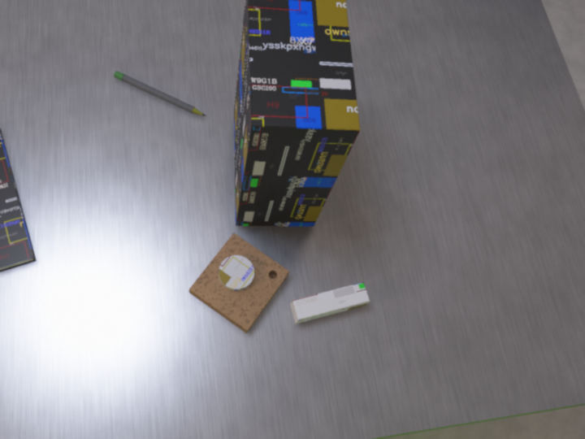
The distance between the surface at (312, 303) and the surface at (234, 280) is 9.8cm.
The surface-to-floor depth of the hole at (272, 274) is 1.3cm.
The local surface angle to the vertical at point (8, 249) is 90°.
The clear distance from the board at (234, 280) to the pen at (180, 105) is 18.0cm.
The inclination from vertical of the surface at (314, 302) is 90°.
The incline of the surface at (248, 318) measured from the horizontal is 0°.
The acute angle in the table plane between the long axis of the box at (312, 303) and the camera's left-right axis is 17°.
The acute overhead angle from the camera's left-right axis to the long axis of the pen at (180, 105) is 24°.
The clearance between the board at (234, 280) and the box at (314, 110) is 1.6cm.
